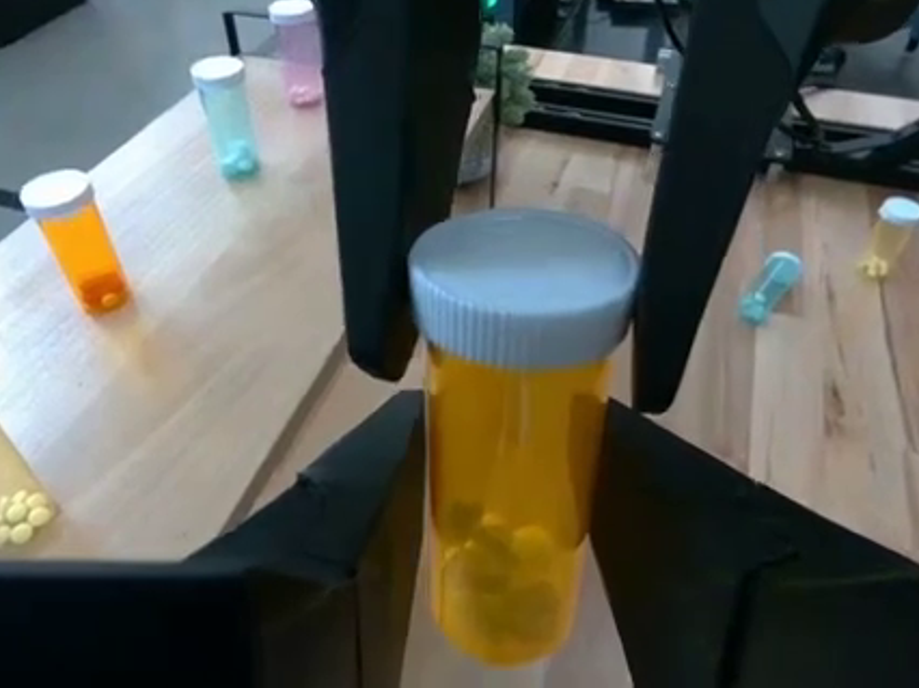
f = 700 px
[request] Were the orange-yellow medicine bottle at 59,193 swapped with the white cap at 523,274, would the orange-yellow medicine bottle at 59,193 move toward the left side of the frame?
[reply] No
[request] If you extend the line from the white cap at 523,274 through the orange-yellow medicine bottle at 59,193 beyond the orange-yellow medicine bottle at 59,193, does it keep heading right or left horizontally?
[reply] Left
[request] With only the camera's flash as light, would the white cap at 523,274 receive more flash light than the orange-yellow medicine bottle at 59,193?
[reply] Yes
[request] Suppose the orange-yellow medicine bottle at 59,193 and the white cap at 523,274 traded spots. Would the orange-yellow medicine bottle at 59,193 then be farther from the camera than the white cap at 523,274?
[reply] No
